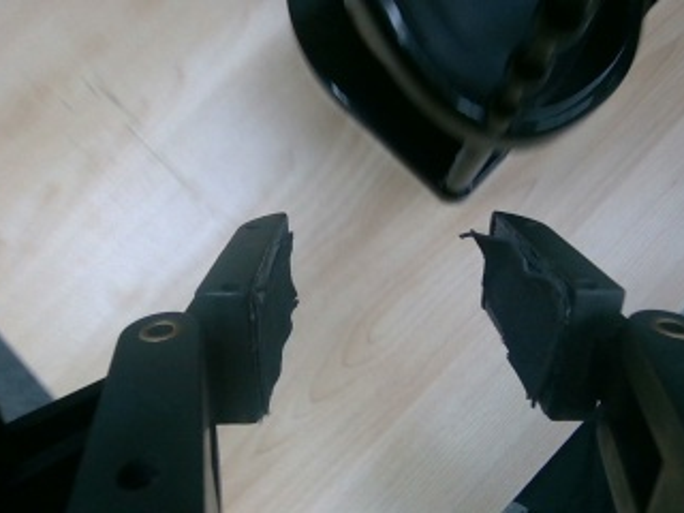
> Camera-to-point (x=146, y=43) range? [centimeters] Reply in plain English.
It's roughly 33 cm from the lens.
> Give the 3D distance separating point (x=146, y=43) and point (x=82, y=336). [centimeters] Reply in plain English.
Best guess: 20 cm.
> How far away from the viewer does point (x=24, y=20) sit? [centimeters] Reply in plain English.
The camera is 33 cm from point (x=24, y=20).
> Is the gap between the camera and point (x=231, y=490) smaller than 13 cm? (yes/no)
No.
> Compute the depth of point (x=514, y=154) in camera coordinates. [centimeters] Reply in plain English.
Looks like 31 cm.
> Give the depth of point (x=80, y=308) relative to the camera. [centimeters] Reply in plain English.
The depth is 30 cm.
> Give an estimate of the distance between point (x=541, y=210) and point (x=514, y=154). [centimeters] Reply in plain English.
I get 4 cm.
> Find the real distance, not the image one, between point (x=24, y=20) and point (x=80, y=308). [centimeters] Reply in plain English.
Approximately 21 cm.
